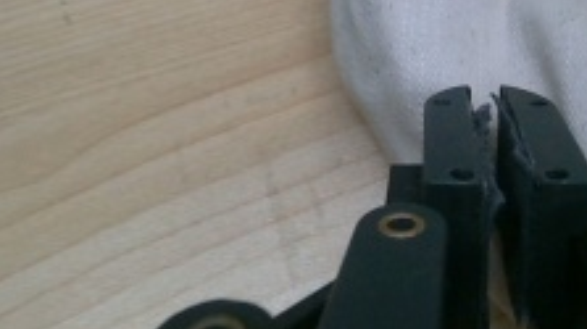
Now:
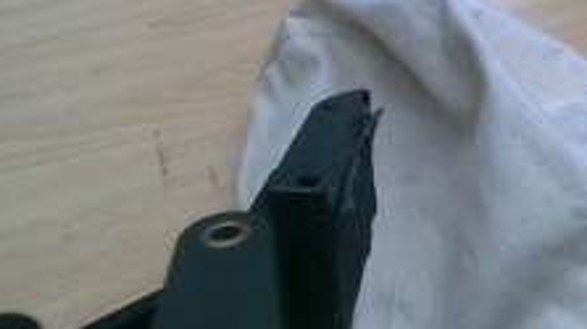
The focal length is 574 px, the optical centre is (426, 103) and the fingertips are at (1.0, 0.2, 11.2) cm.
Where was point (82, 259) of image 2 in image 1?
[85, 53]
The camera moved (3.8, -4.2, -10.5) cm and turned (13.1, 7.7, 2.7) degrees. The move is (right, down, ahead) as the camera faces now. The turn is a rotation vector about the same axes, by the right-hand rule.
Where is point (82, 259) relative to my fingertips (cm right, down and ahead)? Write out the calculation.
Match in image 1: (85, 53)
Lens distortion: small
Without the rotation = (85, 53) rotated by (-13.1, -7.7, -2.7) degrees = (-33, 207)
Parallax in x = -33 − 82 = -115 px
Pixels from centre = -33 − 426 = -459 px
Depth = (focal length × move right − pixels from centre × move ahead) / parallax = (574 × 3.8 − (-459) × (-10.5)) / (-115) = (2181.2 − 4819.5) / (-115) = -2638.3 / (-115) = 22.9 cm
Right of the camera = (x − centre x) × depth / focal length = (82 − 426) × 22.9 / 574 = -13.7 cm
Down from the camera = (y − centre y) × depth / focal length = (259 − 103) × 22.9 / 574 = 6.2 cm
Offset = (right, down, depth) − fingertips = (-13.7, 6.2, 22.9) − (1.0, 0.2, 11.2) = (-14.7, 6.0, 11.7) cm
Would the fingertips close on that exact spot? no
